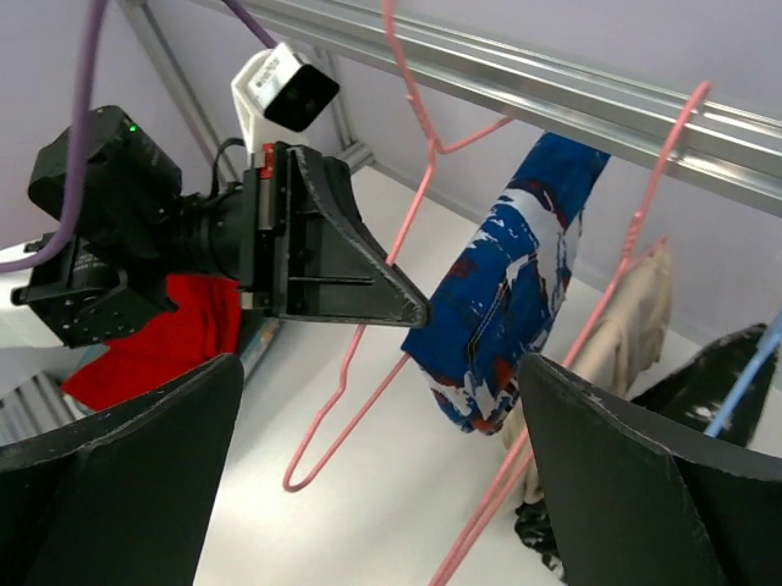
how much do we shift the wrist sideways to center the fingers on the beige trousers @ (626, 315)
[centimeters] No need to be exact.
right by 20 cm
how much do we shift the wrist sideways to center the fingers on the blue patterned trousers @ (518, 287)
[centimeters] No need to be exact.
right by 11 cm
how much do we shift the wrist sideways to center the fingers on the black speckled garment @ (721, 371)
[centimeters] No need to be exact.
right by 26 cm
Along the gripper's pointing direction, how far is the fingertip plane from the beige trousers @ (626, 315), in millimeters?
around 166 mm
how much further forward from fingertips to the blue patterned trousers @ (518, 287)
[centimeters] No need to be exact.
around 18 cm
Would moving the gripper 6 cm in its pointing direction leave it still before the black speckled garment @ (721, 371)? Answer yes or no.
yes
